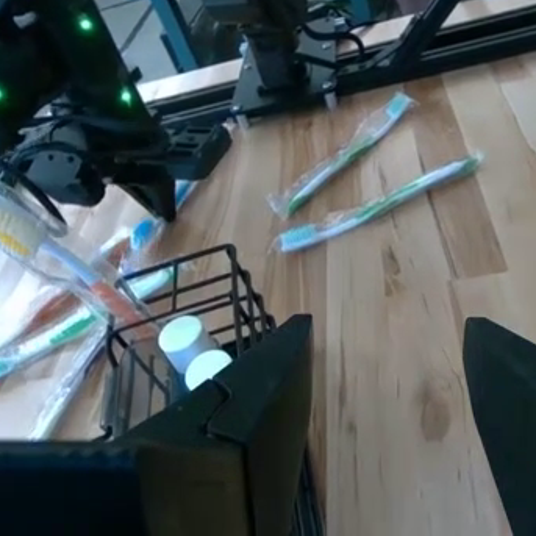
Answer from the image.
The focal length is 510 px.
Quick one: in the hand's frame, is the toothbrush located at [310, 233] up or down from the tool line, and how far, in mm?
69 millimetres down
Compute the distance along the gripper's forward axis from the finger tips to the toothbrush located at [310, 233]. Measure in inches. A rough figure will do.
12 inches
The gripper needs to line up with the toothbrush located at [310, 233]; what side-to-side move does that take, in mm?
38 millimetres left
